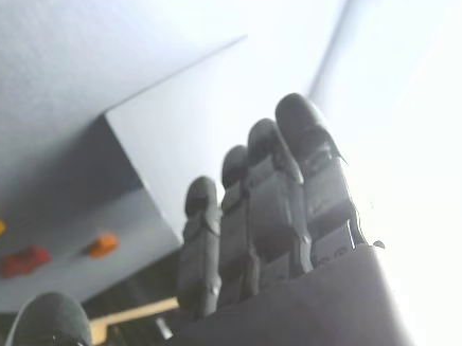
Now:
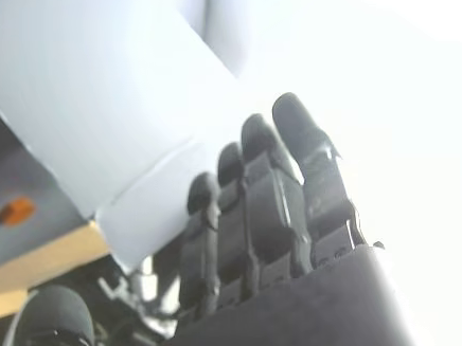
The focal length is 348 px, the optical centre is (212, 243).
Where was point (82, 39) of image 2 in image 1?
[223, 127]
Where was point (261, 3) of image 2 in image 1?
[367, 97]
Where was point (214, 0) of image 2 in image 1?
[320, 87]
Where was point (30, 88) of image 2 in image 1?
[173, 163]
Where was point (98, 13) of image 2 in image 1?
[239, 106]
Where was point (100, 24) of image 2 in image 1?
[240, 116]
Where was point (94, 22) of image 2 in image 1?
[236, 114]
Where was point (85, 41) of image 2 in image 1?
[225, 129]
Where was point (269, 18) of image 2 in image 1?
[373, 110]
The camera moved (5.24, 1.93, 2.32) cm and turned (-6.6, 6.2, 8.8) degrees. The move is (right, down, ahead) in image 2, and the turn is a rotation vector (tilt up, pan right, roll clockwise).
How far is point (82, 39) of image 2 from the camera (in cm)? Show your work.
In image 1: (223, 127)
Lens distortion: small
With the camera's turn undone = (223, 127) rotated by (6.6, -6.2, -8.8) degrees = (163, 82)
Disparity in x = 163 − 82 = 81 px
Pixels from centre = 163 − 212 = -49 px
Depth = (focal length × move right − pixels from centre × move ahead) / disparity = (348 × 5.24 − (-49) × 2.32) / 81 = (1823.52 − (-113.68)) / 81 = 1937.2 / 81 = 23.9 cm
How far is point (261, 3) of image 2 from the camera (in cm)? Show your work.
In image 1: (367, 97)
Lens distortion: small
With the camera's turn undone = (367, 97) rotated by (6.6, -6.2, -8.8) degrees = (304, 34)
Disparity in x = 304 − 261 = 43 px
Pixels from centre = 304 − 212 = 92 px
Depth = (focal length × move right − pixels from centre × move ahead) / disparity = (348 × 5.24 − 92 × 2.32) / 43 = (1823.52 − 213.44) / 43 = 1610.08 / 43 = 37.4 cm
